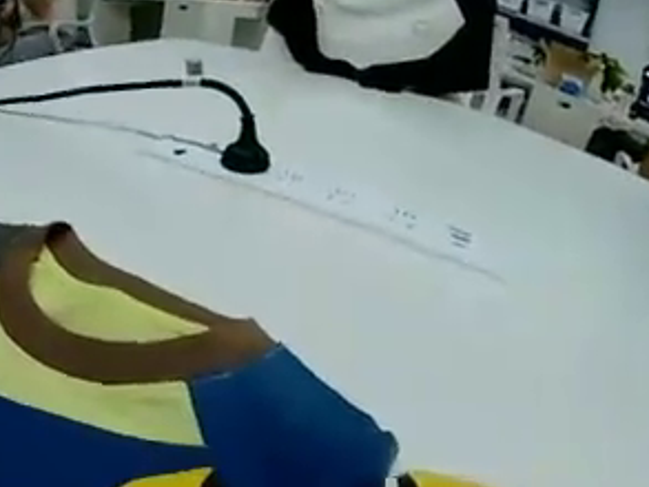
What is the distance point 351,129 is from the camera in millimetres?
504

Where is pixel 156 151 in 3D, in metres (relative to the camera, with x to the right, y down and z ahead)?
(-0.133, -0.074, 0.351)

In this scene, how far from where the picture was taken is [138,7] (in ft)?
11.44

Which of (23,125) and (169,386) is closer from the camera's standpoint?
(169,386)

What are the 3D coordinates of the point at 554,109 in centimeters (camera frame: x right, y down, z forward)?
(126.9, -74.7, 228.5)

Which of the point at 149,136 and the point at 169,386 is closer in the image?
the point at 169,386

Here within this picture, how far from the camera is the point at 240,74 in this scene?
2.215 ft

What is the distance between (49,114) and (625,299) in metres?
0.54

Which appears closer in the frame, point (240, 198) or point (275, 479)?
point (275, 479)

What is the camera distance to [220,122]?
0.44 m

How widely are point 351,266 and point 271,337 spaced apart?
7.7 cm

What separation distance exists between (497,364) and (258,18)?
3849mm

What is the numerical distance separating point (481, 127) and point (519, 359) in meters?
0.54

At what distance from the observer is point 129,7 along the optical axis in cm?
355.3

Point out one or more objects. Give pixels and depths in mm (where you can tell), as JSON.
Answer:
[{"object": "brown collar", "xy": [105, 333], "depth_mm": 167}, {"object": "black cable", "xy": [83, 91]}, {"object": "power strip", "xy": [373, 209], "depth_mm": 330}]

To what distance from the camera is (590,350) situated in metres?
0.23

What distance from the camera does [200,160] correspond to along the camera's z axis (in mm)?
348

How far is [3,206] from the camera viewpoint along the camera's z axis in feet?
0.79
